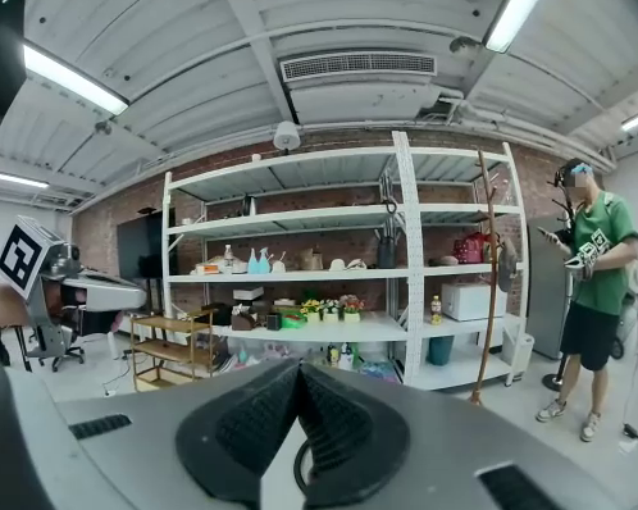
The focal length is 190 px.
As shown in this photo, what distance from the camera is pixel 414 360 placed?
3.832ft

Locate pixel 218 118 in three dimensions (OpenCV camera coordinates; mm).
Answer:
(-1171, -1672, 1922)

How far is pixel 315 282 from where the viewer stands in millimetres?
1913

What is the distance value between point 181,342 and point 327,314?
1575 millimetres

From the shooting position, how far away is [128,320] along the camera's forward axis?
209.6cm

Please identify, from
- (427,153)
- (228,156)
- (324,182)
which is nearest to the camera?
(427,153)

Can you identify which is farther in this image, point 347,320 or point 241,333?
point 347,320

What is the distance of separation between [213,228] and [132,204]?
7.723ft

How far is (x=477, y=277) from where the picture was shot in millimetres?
1744

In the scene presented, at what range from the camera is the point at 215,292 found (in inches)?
80.10

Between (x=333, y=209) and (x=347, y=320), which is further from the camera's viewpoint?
(x=347, y=320)

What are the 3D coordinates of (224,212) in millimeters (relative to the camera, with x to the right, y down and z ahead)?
(-1057, -501, 2040)

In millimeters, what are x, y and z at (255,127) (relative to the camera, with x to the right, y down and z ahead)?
(-782, -1652, 2196)

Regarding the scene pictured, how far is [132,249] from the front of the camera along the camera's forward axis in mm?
1761

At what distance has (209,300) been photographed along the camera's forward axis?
2011mm

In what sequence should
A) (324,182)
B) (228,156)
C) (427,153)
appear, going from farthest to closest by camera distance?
(228,156) → (324,182) → (427,153)

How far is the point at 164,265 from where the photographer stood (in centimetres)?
141.5

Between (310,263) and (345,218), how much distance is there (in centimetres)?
44.2

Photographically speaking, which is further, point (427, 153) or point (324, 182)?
point (324, 182)

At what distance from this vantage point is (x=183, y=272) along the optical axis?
82.81 inches

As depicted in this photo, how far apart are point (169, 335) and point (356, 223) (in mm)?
2328

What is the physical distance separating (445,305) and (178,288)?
2909 mm

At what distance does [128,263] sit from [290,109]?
102.70 inches
